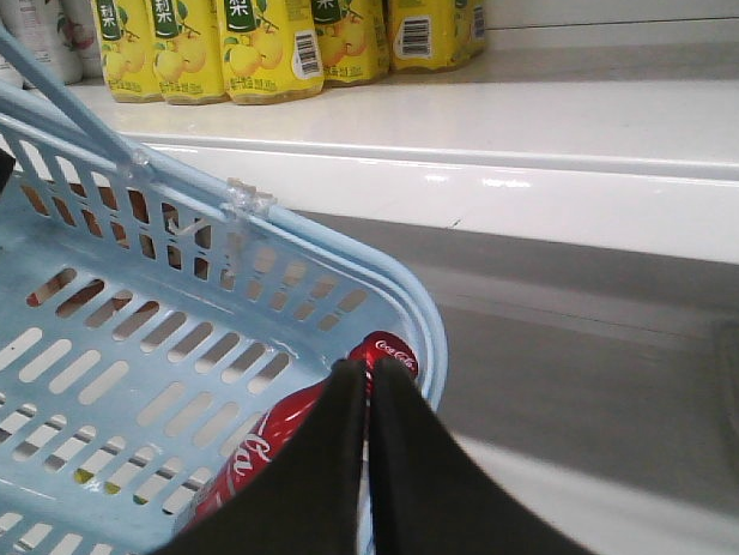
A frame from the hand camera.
Find the distance between the basket seen at <400, 291> and the camera.
A. 5.3 inches
B. 3.2 inches
C. 8.5 inches
C
How far is pixel <291, 172> from me, looking through this camera?
A. 6.8 inches
B. 11.9 inches
B
If I'm looking through this camera, how far away is pixel <56, 251>?
A. 14.4 inches
B. 26.8 inches
C. 7.7 inches
A
How far apart, point to point, are the basket seen at <400, 291> and pixel <579, 365>?
A. 17.0 inches
B. 33.1 inches
A
I want the depth gap: how far behind pixel <43, 110> is pixel <197, 247>?
A. 1.8 inches
B. 3.1 inches
A
